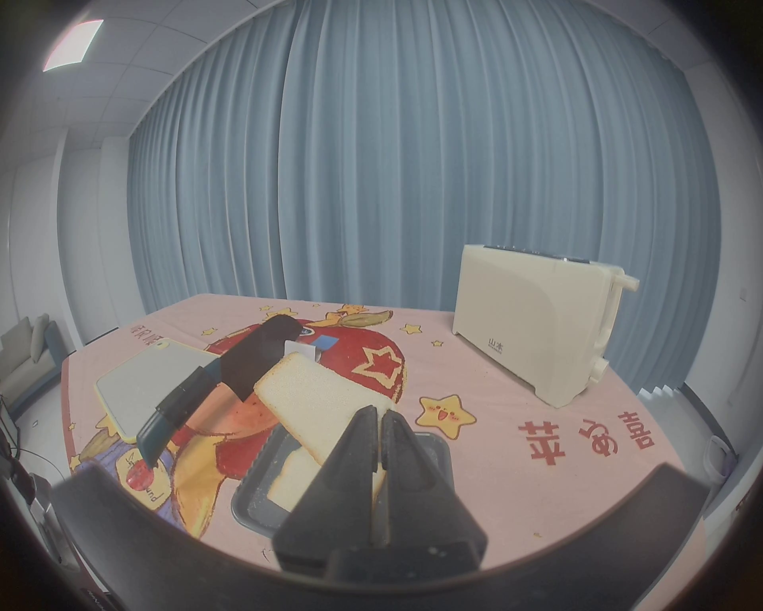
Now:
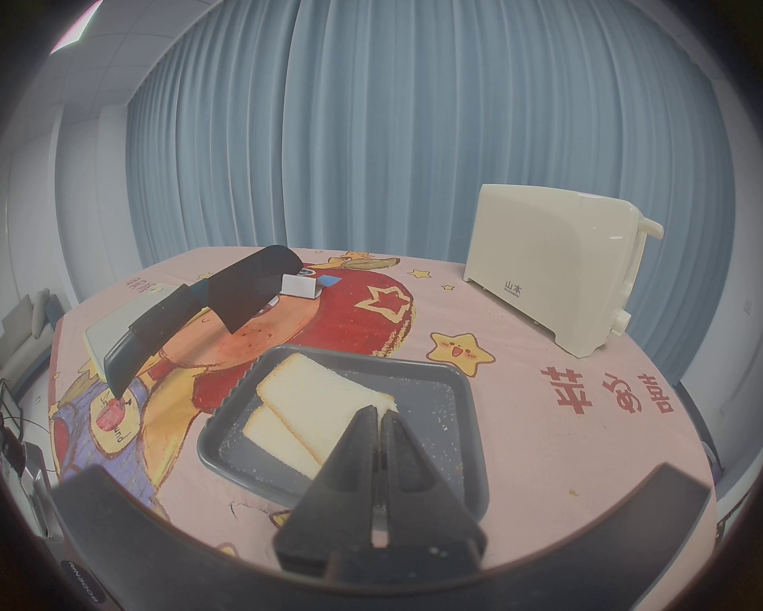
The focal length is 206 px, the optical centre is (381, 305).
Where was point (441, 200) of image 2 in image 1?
[431, 241]
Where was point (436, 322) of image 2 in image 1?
[425, 384]
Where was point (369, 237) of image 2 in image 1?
[364, 278]
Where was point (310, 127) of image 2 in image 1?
[304, 174]
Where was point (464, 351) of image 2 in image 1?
[449, 414]
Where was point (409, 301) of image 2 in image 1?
[401, 363]
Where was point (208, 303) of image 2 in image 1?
[222, 379]
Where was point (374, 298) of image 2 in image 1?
[369, 362]
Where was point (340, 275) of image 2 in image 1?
[337, 335]
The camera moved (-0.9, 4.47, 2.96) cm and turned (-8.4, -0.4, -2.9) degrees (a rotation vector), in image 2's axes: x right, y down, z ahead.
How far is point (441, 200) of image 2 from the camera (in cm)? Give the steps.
Match in image 1: (431, 241)
Lens distortion: too large to triangulate
Estimated depth ≈ 76.3 cm
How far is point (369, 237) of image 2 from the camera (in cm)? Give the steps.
Match in image 1: (364, 278)
Lens distortion: small
With the camera's turn undone = (364, 278) rotated by (8.4, 0.4, 2.9) degrees = (367, 246)
Shift in y = 246 − 237 = 9 px, too small to triangulate
Estimated depth ≈ 92.6 cm
